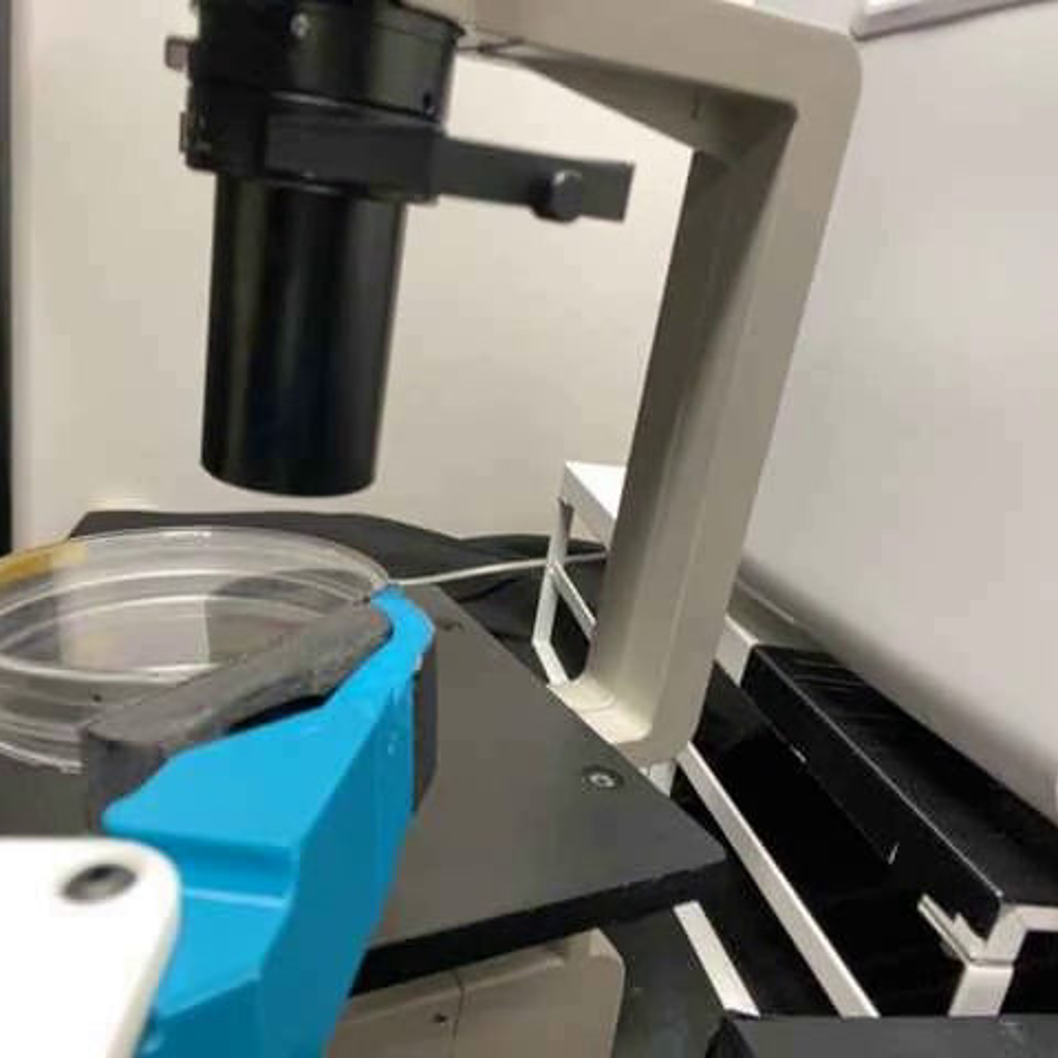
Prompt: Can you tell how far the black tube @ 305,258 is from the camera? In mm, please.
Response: 220 millimetres or so.

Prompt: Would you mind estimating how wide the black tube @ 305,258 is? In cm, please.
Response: Somewhere near 4.2 centimetres.

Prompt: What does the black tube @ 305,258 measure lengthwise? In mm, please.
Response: I'd guess 69 millimetres.

